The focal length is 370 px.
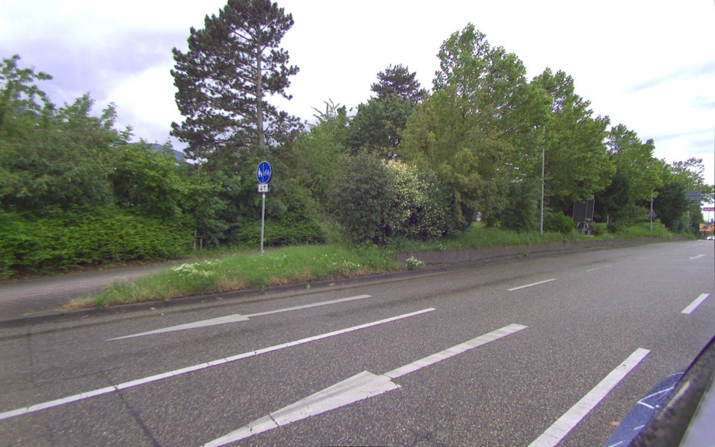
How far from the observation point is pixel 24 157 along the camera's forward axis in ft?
35.3

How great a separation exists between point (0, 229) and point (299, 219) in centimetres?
1286

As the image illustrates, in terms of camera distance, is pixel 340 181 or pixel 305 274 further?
pixel 340 181

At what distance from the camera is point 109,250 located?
11.7m

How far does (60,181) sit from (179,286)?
5726 mm

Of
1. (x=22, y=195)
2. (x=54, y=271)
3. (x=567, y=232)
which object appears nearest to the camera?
(x=22, y=195)

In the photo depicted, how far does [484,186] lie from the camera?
48.0 ft

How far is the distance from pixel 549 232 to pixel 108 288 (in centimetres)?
2064

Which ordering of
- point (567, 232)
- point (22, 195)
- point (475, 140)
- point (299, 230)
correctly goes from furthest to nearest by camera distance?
point (567, 232) > point (299, 230) > point (475, 140) > point (22, 195)

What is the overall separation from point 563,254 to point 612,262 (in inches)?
168

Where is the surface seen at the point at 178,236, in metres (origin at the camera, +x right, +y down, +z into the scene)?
(-6.61, 0.63, 14.05)

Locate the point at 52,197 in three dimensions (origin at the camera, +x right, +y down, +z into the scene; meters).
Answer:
(-8.95, -0.61, 11.02)

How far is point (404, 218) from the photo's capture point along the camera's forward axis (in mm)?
12440

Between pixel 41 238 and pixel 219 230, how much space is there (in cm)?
830

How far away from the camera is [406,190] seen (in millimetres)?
12773

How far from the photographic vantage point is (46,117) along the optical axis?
1345 cm

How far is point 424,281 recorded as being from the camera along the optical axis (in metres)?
10.1

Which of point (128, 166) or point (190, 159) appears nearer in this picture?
point (128, 166)

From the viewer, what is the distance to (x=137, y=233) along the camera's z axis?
1233 centimetres

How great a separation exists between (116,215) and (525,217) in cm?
1881

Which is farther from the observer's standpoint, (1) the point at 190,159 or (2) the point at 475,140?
(1) the point at 190,159

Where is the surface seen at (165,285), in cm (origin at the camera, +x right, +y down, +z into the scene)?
(-364, 125, 718)

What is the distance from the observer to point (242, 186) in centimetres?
1827
